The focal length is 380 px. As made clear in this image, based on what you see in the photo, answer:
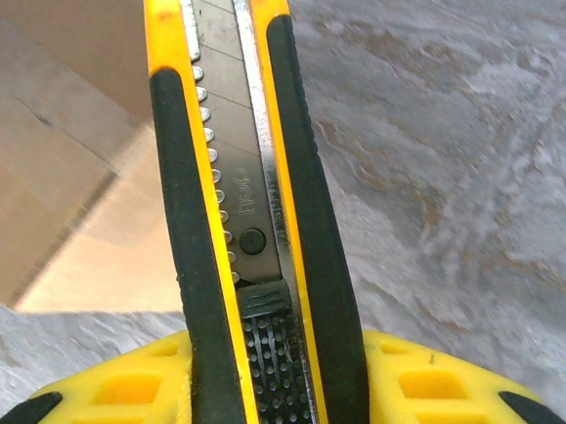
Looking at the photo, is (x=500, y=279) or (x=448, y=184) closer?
(x=500, y=279)

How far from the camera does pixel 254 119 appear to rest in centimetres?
7.8

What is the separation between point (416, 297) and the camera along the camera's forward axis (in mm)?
275

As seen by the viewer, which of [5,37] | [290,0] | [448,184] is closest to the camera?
[5,37]

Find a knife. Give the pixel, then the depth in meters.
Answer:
[225,167], 0.078 meters

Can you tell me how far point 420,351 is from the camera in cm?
7.7

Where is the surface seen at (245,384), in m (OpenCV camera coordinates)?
(-0.007, 0.033, 0.073)

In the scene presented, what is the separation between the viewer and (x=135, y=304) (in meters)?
0.22

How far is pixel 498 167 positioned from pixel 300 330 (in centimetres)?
27.2

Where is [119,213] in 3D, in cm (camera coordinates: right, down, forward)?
(-6.8, 0.1, 15.8)

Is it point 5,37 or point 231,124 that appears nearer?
point 231,124

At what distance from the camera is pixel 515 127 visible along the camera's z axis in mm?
297

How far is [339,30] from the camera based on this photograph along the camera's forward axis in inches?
13.49

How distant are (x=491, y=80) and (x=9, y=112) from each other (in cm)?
33.0

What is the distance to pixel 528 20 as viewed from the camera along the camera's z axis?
319 millimetres

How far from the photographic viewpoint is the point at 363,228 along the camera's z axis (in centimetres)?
29.3

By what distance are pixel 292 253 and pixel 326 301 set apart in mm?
11

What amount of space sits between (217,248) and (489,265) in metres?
0.26
